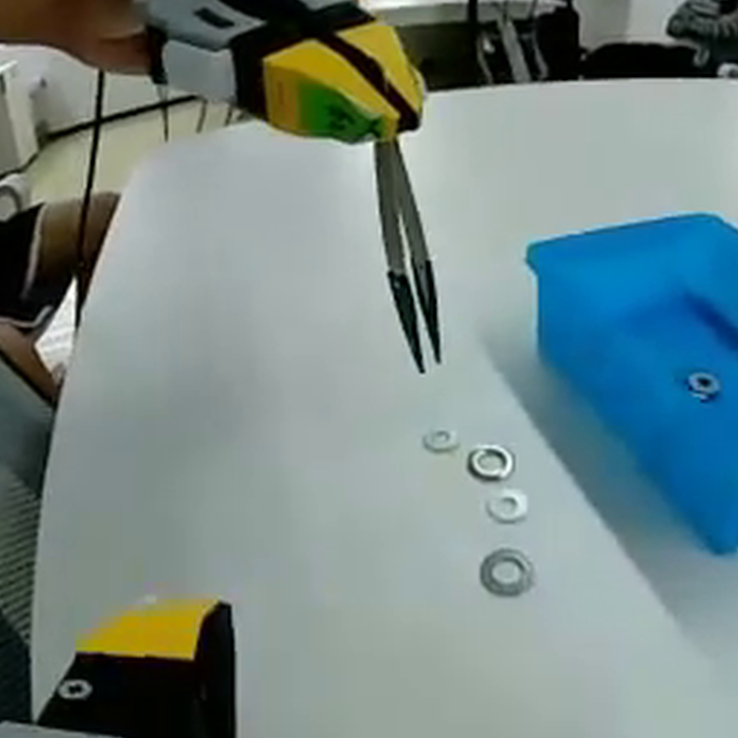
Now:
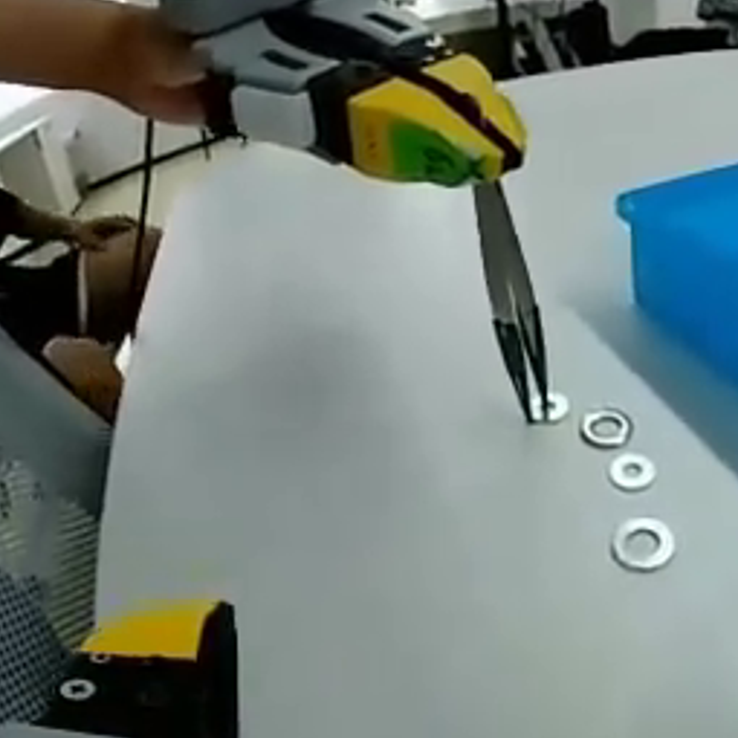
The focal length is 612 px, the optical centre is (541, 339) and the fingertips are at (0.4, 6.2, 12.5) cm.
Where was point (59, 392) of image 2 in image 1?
[6, 374]
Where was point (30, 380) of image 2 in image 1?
out of view
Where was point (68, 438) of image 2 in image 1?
[13, 420]
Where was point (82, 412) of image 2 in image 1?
[27, 394]
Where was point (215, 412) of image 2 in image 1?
[149, 409]
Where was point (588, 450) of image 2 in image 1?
[472, 480]
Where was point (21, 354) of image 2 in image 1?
out of view
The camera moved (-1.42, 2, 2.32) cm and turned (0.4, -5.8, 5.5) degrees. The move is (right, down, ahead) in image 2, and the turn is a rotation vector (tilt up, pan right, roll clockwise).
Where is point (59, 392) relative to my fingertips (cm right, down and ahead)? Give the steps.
Match in image 1: (6, 374)
Lens distortion: too large to triangulate
Depth by eye ≈ 22.7 cm
Right of the camera ≈ -23.3 cm
Down from the camera ≈ 2.6 cm
Offset = (right, down, depth) - fingertips = (-23.3, 2.6, 22.7) - (0.4, 6.2, 12.5) = (-23.7, -3.6, 10.2) cm
Would the fingertips close on that exact spot? no
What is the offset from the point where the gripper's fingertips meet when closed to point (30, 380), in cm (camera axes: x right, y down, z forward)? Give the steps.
Match in image 1: out of view, so can't triangulate
Depth by eye ≈ 21.0 cm
Right of the camera ≈ -23.7 cm
Down from the camera ≈ 1.9 cm
Offset = (right, down, depth) - fingertips = (-23.7, 1.9, 21.0) - (0.4, 6.2, 12.5) = (-24.1, -4.3, 8.5) cm
Would the fingertips close on that exact spot? no
